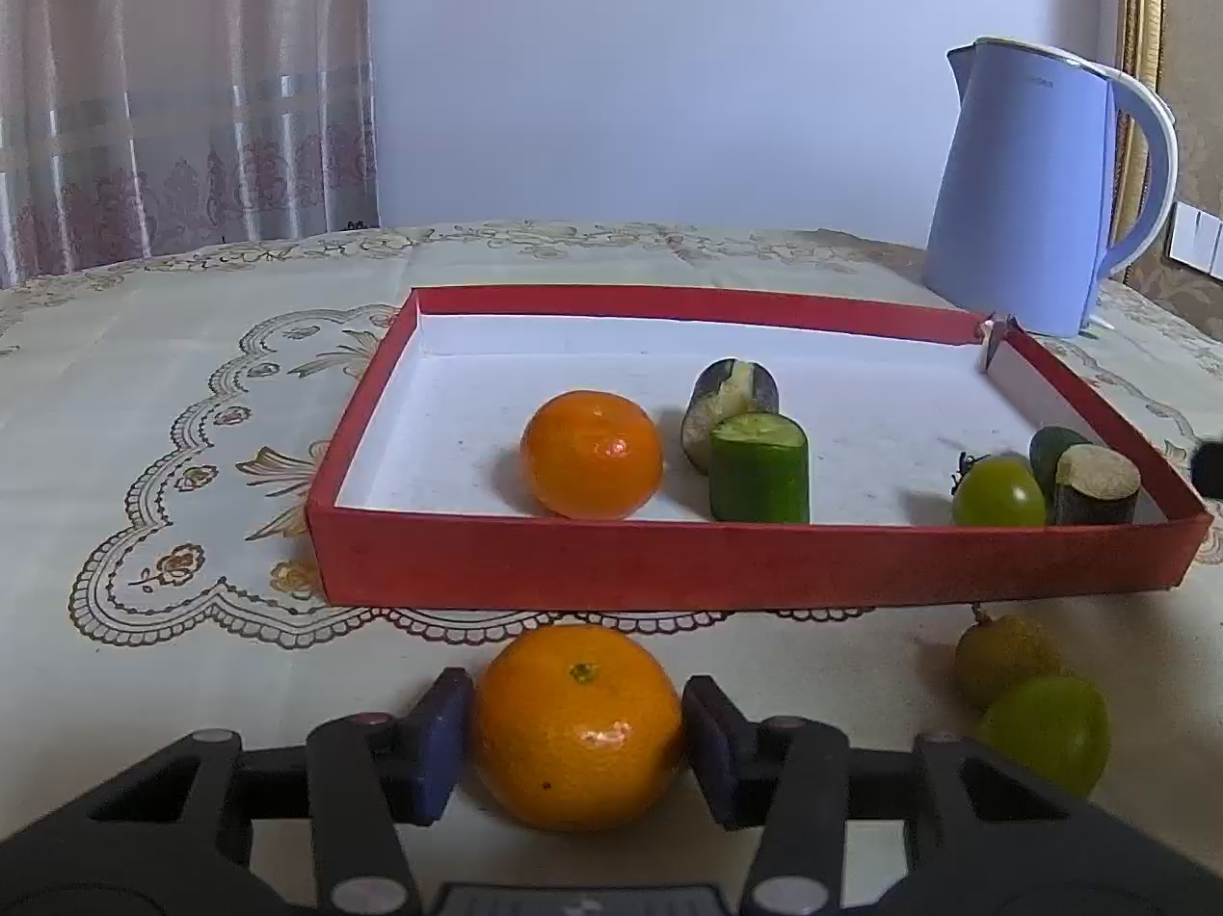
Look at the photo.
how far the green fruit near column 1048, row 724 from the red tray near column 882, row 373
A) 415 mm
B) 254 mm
B) 254 mm
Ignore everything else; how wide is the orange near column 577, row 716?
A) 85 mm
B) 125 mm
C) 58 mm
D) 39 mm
D) 39 mm
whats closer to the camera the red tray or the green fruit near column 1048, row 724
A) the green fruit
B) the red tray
A) the green fruit
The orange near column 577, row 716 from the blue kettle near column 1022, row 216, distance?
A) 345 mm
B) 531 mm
B) 531 mm
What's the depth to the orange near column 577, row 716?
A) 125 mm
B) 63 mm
A) 125 mm
